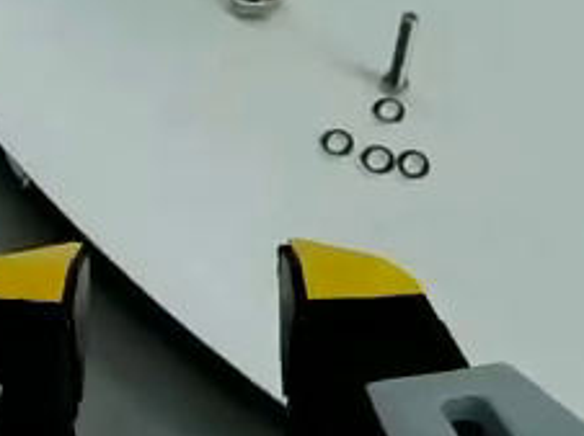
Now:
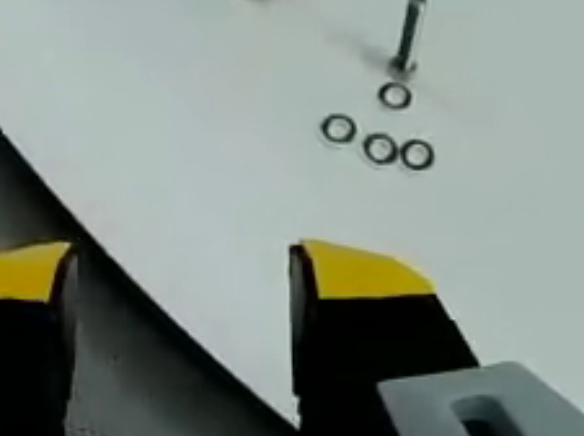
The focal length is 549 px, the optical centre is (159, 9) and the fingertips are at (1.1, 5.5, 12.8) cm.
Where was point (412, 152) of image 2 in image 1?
[408, 162]
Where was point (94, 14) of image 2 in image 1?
[92, 38]
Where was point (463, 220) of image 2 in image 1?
[457, 225]
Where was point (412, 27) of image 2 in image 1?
[404, 44]
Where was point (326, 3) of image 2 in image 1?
[321, 25]
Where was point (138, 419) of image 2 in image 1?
[142, 427]
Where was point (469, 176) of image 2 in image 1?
[460, 184]
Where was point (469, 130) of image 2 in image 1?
[459, 140]
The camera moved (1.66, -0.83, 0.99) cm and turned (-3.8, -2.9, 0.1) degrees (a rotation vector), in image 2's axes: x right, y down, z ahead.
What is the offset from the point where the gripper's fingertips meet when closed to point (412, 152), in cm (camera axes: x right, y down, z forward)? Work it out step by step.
Match in image 1: (408, 162)
Lens distortion: too large to triangulate
Estimated depth ≈ 25.0 cm
Right of the camera ≈ 12.8 cm
Down from the camera ≈ 7.2 cm
Offset = (right, down, depth) − fingertips = (12.8, 7.2, 25.0) − (1.1, 5.5, 12.8) = (11.7, 1.7, 12.2) cm
Would closing now pinch that exact spot? no
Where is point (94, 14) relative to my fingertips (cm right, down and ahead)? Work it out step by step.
Match in image 1: (92, 38)
Lens distortion: small
Without the rotation = (92, 38) rotated by (3.8, 2.9, -0.1) degrees = (120, 2)
Shift in x = 120 − 94 = 26 px
Pixels from centre = 120 − 159 = -39 px
Depth = (focal length × move right − pixels from centre × move ahead) / shift = (549 × 1.66 − (-39) × 0.99) / 26 = (911.34 − (-38.61)) / 26 = 949.95 / 26 = 36.5 cm
Right of the camera = (x − centre x) × depth / focal length = (94 − 159) × 36.5 / 549 = -4.3 cm
Down from the camera = (y − centre y) × depth / focal length = (14 − 9) × 36.5 / 549 = 0.3 cm
Offset = (right, down, depth) − fingertips = (-4.3, 0.3, 36.5) − (1.1, 5.5, 12.8) = (-5.4, -5.2, 23.7) cm
Would closing now pinch that exact spot? no
